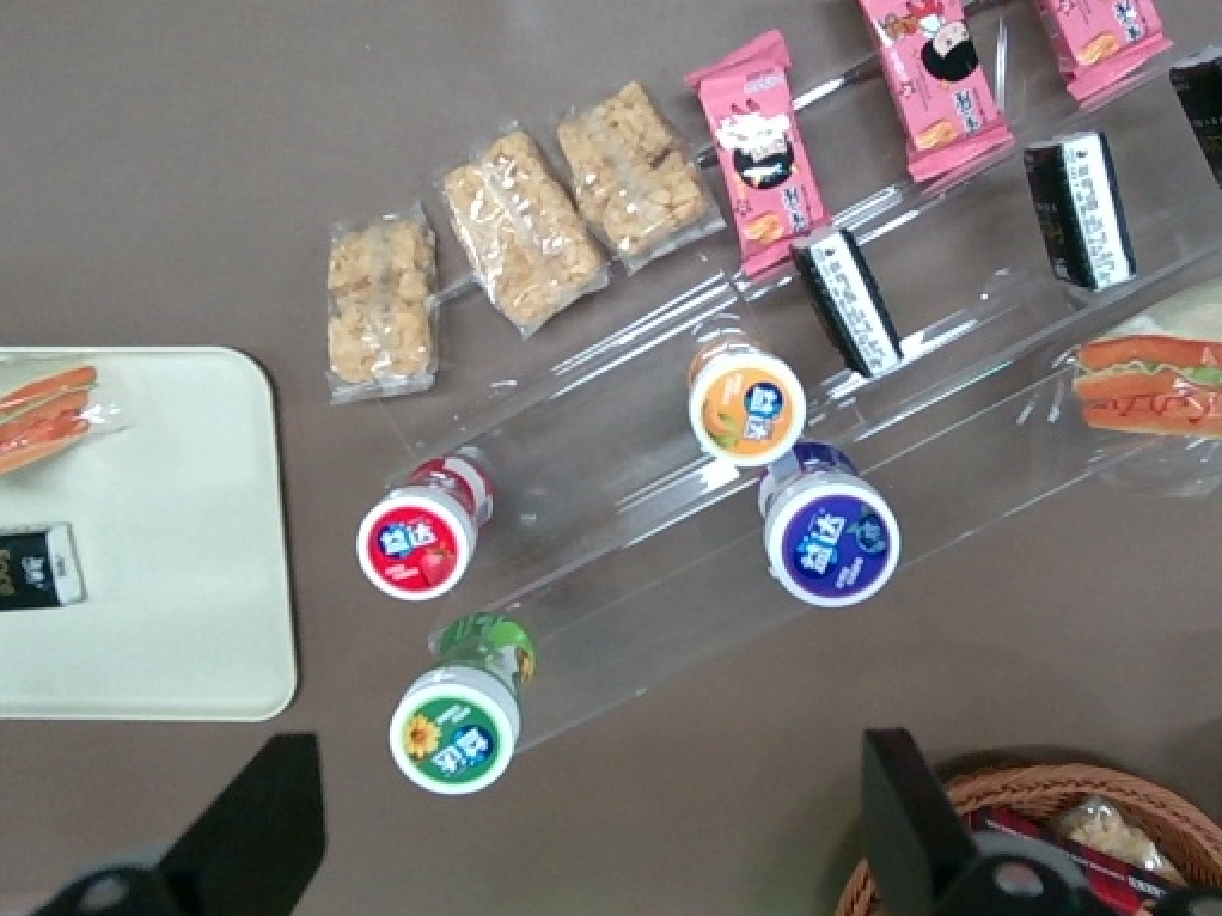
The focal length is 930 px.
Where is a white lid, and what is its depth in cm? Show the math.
Pixel: (465, 744)
Opposite edges: (425, 788), (484, 671)
Apparent span = sqrt((484 - 425)**2 + (788 - 671)**2) = 131 px
Physical span ~ 5.9 cm
Distance from the camera = focal length * physical span / apparent span = 930 * 5.9 / 131 = 41.9 cm
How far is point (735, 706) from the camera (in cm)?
65.0
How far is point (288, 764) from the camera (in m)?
0.125
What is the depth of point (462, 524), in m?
0.450
